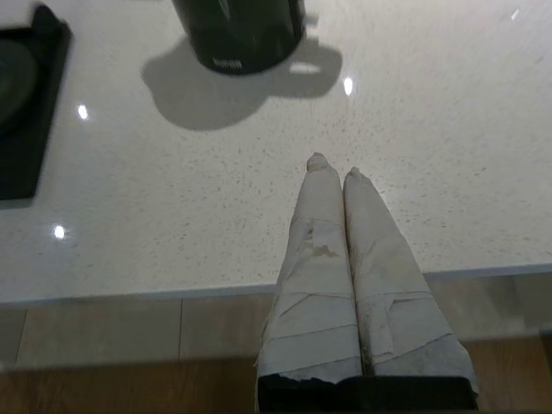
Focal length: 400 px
What is the depth value of the spot at x=77, y=294 (cm)? Answer: 38.5 cm
how far between the spot at x=425, y=171 and the spot at x=550, y=128
(Unit: cm) Answer: 13.5 cm
Depth estimate for the spot at x=234, y=107, please. (Unit: cm) Answer: 44.1 cm
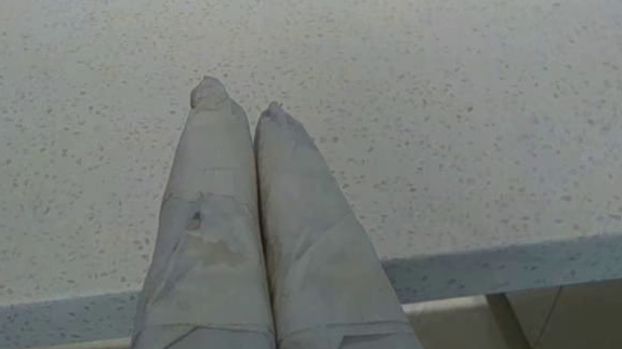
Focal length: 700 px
What is the depth value of the spot at x=553, y=180 (cm)? Answer: 37.6 cm
how far between the spot at x=368, y=83 and the spot at x=481, y=232
(Unit: cm) Answer: 12.2 cm
Depth estimate for the spot at x=117, y=236, please. (Unit: cm) Answer: 33.5 cm
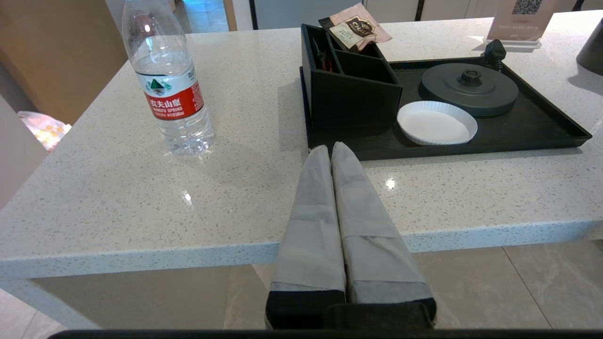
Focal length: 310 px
What is the depth value of the spot at x=175, y=143 (cm)? Answer: 38.9 cm
how far between the spot at x=34, y=78 and the spot at x=253, y=99
(Unit: cm) Answer: 193.9 cm
Depth estimate for the spot at x=34, y=78, please. (Unit: cm) Answer: 173.0 cm
